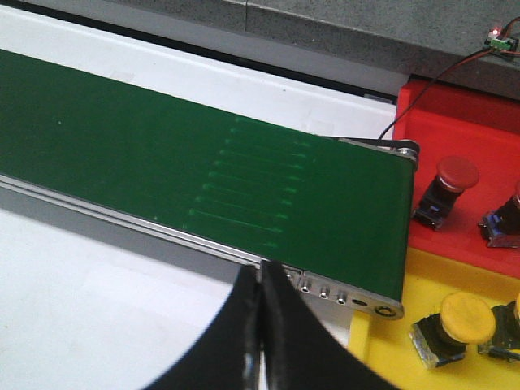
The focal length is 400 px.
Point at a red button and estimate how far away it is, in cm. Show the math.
Position in the image: (457, 172)
Edge pixels: (438, 172), (478, 172)
Size in the image = 478 - 438 = 40 px
True size ~ 3.7 cm
Depth = focal length * true size / size in the image = 400 * 3.7 / 40 = 37.0 cm
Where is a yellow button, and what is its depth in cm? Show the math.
Position in the image: (466, 316)
Edge pixels: (440, 317), (494, 317)
Size in the image = 494 - 440 = 54 px
True size ~ 3.9 cm
Depth = focal length * true size / size in the image = 400 * 3.9 / 54 = 28.9 cm
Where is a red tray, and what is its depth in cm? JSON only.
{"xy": [472, 125], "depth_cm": 52.3}
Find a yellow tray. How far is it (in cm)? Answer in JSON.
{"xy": [382, 343], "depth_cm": 35.4}
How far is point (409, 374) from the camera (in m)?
0.340
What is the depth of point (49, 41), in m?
0.583
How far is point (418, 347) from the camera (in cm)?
34.3
